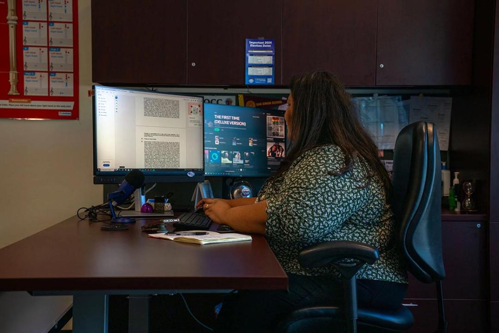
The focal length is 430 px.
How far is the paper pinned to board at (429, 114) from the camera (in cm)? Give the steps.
Edges: (441, 97), (441, 150)
True span across the view ≈ 29.5 cm
Apparent span = 150 - 97 = 53 px
Depth = focal length × true span / apparent span = 430 × 29.5 / 53 = 239.3 cm
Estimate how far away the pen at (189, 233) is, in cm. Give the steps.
Edges: (165, 234), (208, 233)
True span across the view ≈ 12.6 cm
Apparent span = √((208 - 165)² + (234 - 233)²) = 43 px
Depth = focal length × true span / apparent span = 430 × 12.6 / 43 = 126.0 cm
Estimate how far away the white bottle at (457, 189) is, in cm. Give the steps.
Edges: (455, 171), (458, 212)
True span across the view ≈ 21.0 cm
Apparent span = √((458 - 455)² + (212 - 171)²) = 41 px
Depth = focal length × true span / apparent span = 430 × 21.0 / 41 = 220.2 cm
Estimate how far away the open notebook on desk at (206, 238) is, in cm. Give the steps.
Edges: (148, 236), (251, 236)
True span across the view ≈ 28.5 cm
Apparent span = 251 - 148 = 103 px
Depth = focal length × true span / apparent span = 430 × 28.5 / 103 = 119.0 cm
